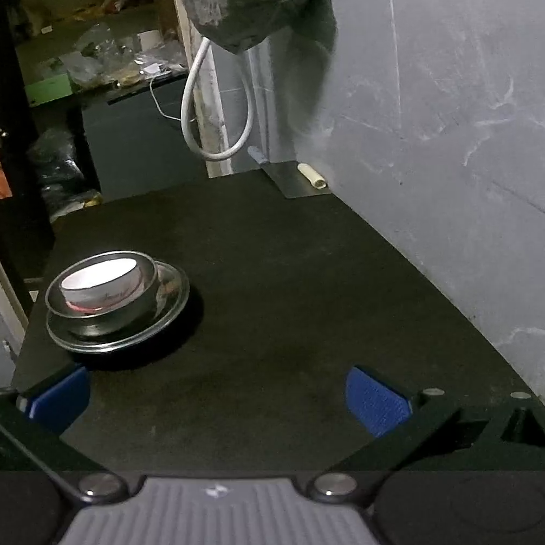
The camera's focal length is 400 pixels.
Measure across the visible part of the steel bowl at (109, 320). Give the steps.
Physical size ≈ 11.6 cm
Edges: (55, 314), (156, 271)
Apparent size = √((156 - 55)² + (314 - 271)²) = 110 px
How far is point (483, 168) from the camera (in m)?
0.29
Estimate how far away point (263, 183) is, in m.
0.73
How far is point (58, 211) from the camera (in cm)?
183.9
